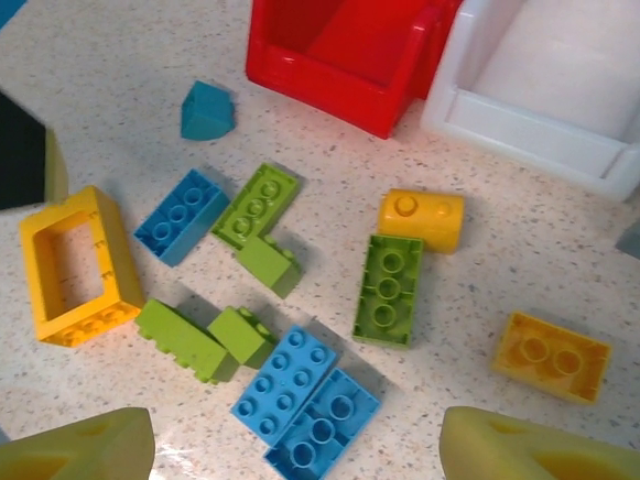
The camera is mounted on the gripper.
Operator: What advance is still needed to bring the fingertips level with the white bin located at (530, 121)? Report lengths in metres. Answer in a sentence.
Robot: To be level with the white bin, the gripper must still advance 0.182 m.
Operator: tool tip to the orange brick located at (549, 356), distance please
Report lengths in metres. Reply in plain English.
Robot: Straight-line range from the fingertips to the orange brick located at (549, 356): 0.184 m.
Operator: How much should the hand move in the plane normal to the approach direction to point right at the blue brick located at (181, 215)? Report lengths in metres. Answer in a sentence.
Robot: In the tool frame, pointing the fingers straight at the blue brick located at (181, 215) calls for a shift of 0.079 m to the left and 0.029 m down.
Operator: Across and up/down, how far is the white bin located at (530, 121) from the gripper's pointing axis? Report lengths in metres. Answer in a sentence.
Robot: To line the gripper up with the white bin located at (530, 121) in its own frame, it should move 0.132 m to the right and 0.040 m up.
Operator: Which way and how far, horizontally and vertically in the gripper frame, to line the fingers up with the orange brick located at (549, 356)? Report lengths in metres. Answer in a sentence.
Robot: In the gripper frame, pointing the fingers straight at the orange brick located at (549, 356) calls for a shift of 0.132 m to the right and 0.065 m down.
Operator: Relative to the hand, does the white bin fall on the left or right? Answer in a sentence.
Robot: To grasp the white bin, the jaws have to slide right.
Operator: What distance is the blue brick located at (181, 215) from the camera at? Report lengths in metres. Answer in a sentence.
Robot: The z-distance from the camera to the blue brick located at (181, 215) is 0.305 m.
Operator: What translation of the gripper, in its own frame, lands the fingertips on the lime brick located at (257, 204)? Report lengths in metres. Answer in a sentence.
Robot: In the end effector's own frame, reaching the lime brick located at (257, 204) takes a move of 0.025 m to the left, 0.020 m down and 0.221 m forward.
